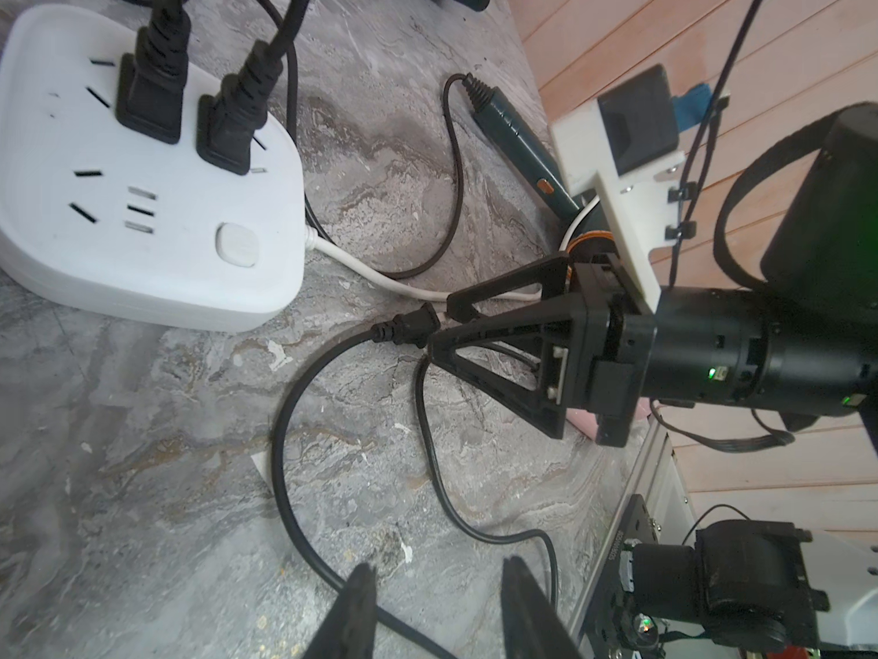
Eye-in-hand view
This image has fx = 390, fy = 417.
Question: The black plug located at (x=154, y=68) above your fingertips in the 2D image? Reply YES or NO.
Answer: YES

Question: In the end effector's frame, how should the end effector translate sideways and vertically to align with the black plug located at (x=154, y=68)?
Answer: left: 9.1 cm, then up: 10.9 cm

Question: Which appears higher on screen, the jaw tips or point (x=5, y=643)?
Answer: the jaw tips

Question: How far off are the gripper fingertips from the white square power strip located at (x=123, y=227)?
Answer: 14.0 cm

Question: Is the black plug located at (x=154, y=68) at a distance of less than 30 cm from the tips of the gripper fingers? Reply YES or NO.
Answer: YES

